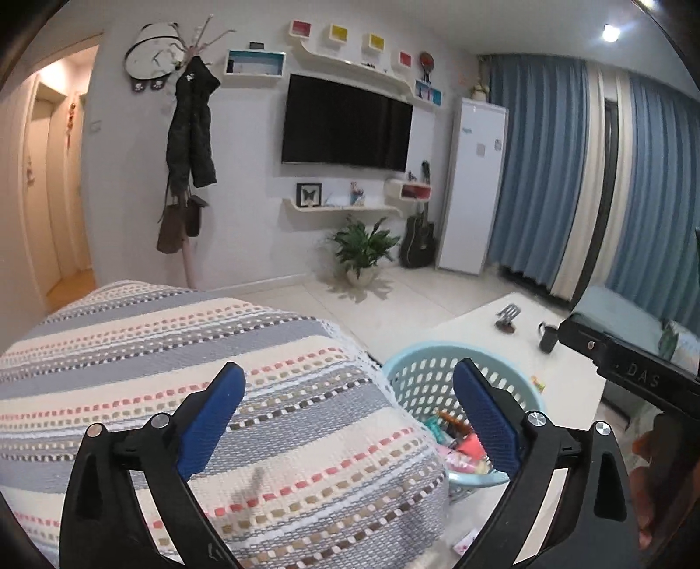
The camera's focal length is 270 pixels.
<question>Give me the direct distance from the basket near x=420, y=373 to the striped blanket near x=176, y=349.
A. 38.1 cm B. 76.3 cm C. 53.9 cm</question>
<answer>A. 38.1 cm</answer>
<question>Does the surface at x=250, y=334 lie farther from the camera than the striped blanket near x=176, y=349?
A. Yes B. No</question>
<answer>A. Yes</answer>
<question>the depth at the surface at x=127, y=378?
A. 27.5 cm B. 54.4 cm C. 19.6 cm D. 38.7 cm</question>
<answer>C. 19.6 cm</answer>
